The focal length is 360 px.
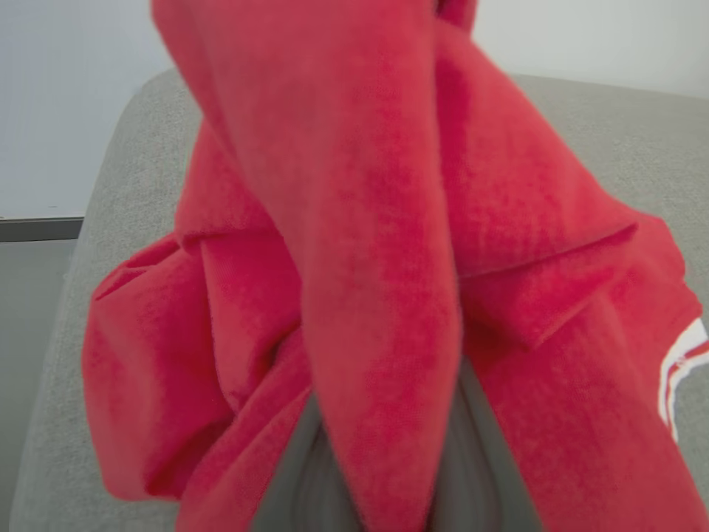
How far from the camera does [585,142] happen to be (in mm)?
282

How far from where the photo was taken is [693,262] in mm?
229

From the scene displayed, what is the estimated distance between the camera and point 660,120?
31.5cm

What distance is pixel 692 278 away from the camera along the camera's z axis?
0.727ft

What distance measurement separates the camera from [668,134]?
0.305 m
